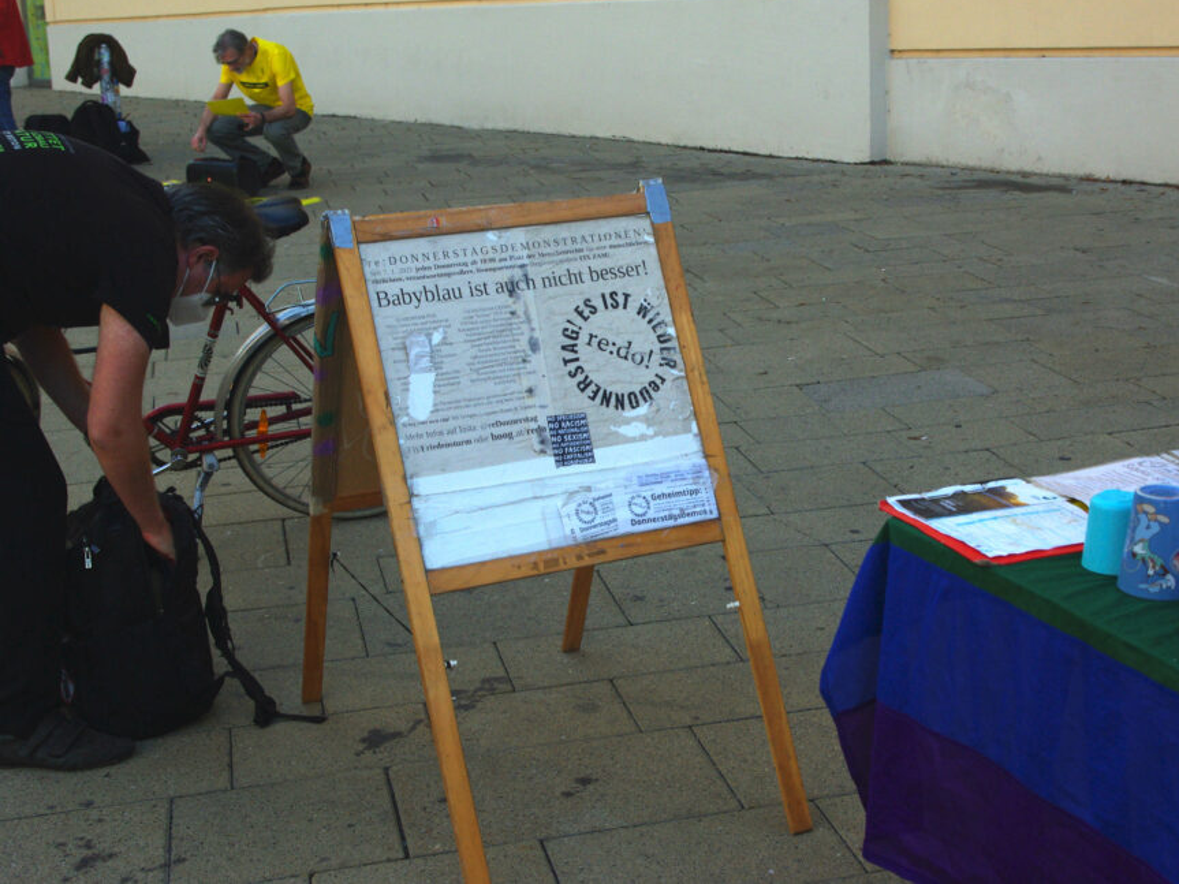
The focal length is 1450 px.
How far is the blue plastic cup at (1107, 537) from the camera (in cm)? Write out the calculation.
Opposite edges: (1112, 489), (1099, 574)
True size ≈ 12.9 cm
Size in pixels = sqrt((1112 - 1099)^2 + (574 - 489)^2) = 86 px
Depth = focal length * true size / size in pixels = 1450 * 12.9 / 86 = 217.5 cm
